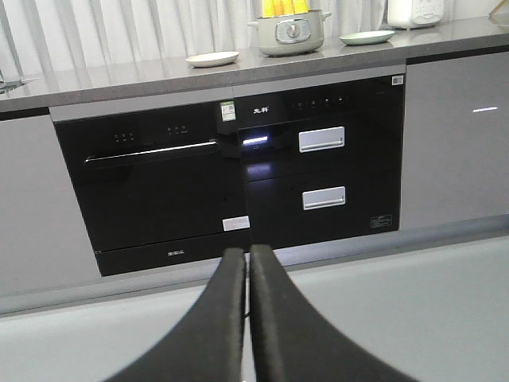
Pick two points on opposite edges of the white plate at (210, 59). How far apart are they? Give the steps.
Physical size ≈ 16.5 cm
Endpoints: (190, 62), (237, 56)
Size in the image = sqrt((237 - 190)^2 + (62 - 56)^2) = 47 px
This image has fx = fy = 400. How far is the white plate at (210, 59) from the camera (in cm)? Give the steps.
Depth = focal length * physical size / size in the image = 400 * 16.5 / 47 = 140.4 cm
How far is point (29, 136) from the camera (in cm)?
127.7
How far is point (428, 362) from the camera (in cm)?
113.8
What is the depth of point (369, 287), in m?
1.46
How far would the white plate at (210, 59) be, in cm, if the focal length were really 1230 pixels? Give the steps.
Depth = focal length * physical size / size in the image = 1230 * 16.5 / 47 = 431.8 cm
